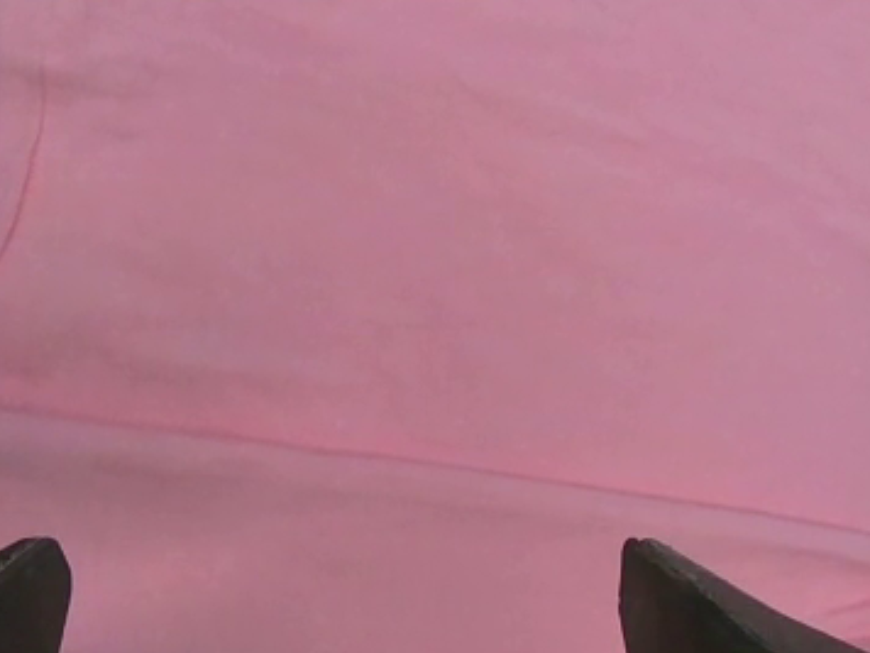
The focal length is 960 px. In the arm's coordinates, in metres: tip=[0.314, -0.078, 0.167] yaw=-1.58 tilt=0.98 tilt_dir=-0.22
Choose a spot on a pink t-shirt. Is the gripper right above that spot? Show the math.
Pink t-shirt: at (455, 216)
Where the gripper would land: (209, 530)
Offset right in the image: about 0.083 m
Offset up in the image: about 0.108 m
Image right, in the arm's axes = (cos(yaw), sin(yaw)) = (cos(-1.58), sin(-1.58)) = (-0.009, -1.000)
Image up, in the arm's axes = (-sin(yaw), cos(yaw)) = (1.000, -0.009)
Move = offset right * image right + offset up * image up = 0.083 * (-0.009, -1.000) + 0.108 * (1.000, -0.009) = (0.107, -0.084) m
Target = tip + move = (0.314, -0.078) + (0.107, -0.084) = (0.421, -0.162) m
Distance to move = sqrt(0.107^2 + (-0.084)^2) = 0.136 m
Lined up (within 0.02 m)? 0.136 >= 0.02, so no
